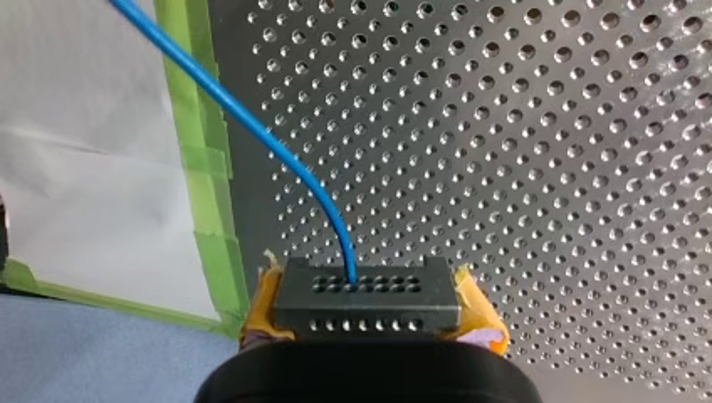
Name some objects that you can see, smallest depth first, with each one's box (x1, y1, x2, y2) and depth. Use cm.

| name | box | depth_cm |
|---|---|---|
| green masking tape | [0, 0, 249, 338] | 38.8 |
| white paper sheet | [0, 0, 218, 319] | 47.8 |
| blue fabric | [0, 296, 237, 403] | 63.7 |

